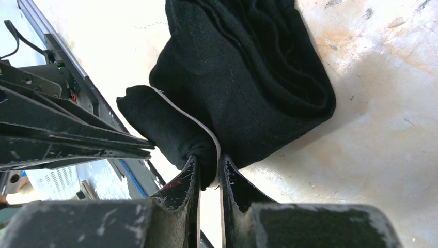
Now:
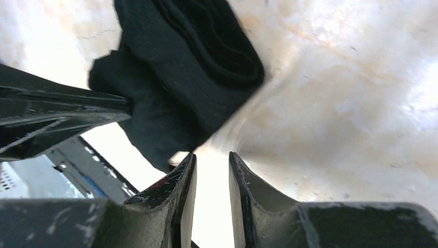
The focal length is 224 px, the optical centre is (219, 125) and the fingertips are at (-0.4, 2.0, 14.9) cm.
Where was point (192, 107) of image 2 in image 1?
[235, 130]
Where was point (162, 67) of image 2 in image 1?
[208, 82]
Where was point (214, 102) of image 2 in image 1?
[265, 128]
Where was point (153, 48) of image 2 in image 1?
[201, 60]
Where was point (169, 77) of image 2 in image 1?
[214, 93]
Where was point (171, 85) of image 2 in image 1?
[215, 102]
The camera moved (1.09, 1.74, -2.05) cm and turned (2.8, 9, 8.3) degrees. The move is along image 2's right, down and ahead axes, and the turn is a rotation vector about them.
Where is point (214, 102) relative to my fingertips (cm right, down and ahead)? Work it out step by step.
In image 1: (265, 128)
Lens distortion: small
Without the rotation = (265, 128) rotated by (-2.8, -9, -8.3) degrees = (230, 135)
Parallax in y = 135 - 102 = 33 px
Pixels from centre = 135 - 125 = 10 px
Depth = (focal length * move down - pixels from centre * move ahead) / parallax = (224 * 1.74 - 10 * (-2.05)) / 33 = (389.76 - (-20.5)) / 33 = 410.26 / 33 = 12.4 cm
Right of the camera = (x - centre x) * depth / focal length = (214 - 219) * 12.4 / 224 = -0.3 cm
Down from the camera = (y - centre y) * depth / focal length = (102 - 125) * 12.4 / 224 = -1.3 cm
Offset = (right, down, depth) - fingertips = (-0.3, -1.3, 12.4) - (-0.4, 2.0, 14.9) = (0.1, -3.3, -2.5) cm
Is that point where the fingertips would close? no
